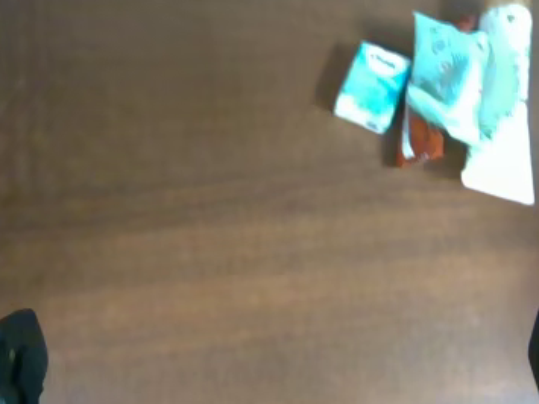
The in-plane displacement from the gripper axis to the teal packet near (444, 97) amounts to 133 mm to the right and 67 mm down.
